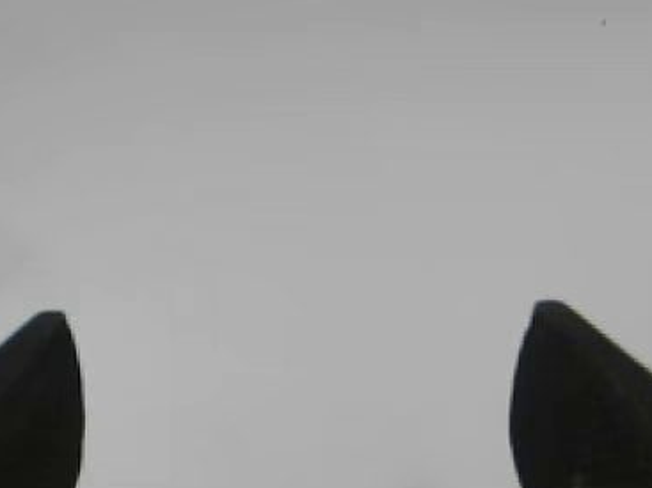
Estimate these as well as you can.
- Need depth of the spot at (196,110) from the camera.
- The spot at (196,110) sits about 0.367 m away.
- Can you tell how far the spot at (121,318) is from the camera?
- Its depth is about 0.333 m.
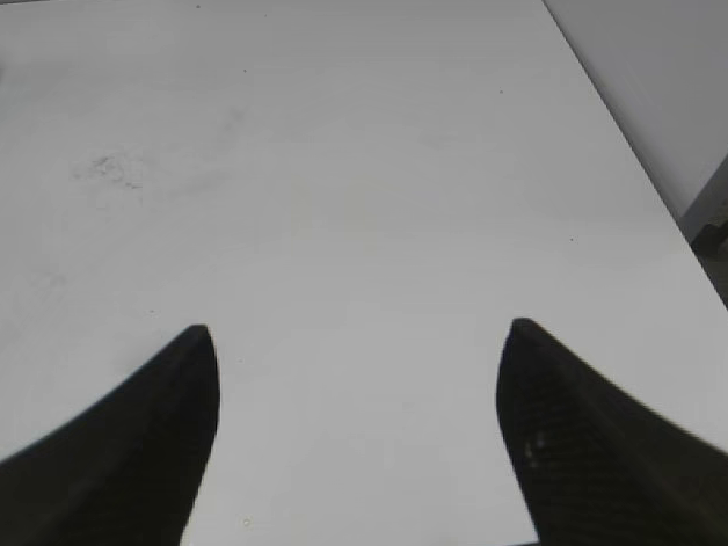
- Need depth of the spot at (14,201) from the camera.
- The spot at (14,201) sits about 0.436 m away.
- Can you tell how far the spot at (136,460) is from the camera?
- Its depth is about 0.078 m.
